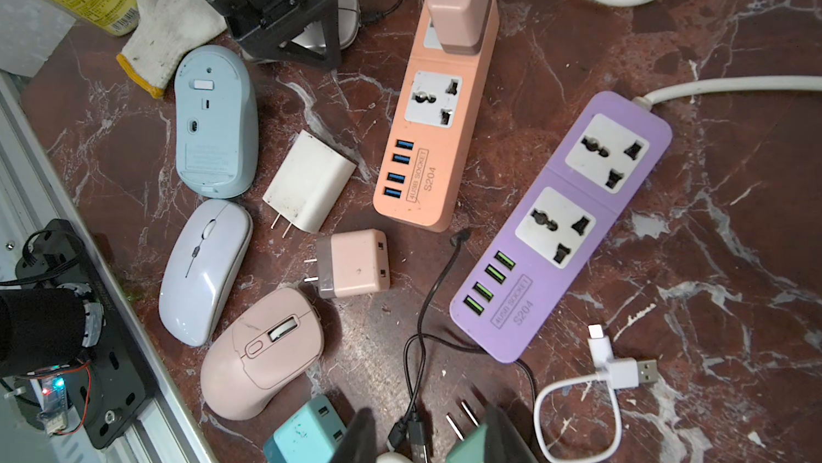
wrist-cam TCP alignment to the purple power strip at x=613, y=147: right: 106 millimeters, then up: 24 millimeters
forward gap from the jaw tips along the gripper's axis to the purple power strip: 146 millimeters
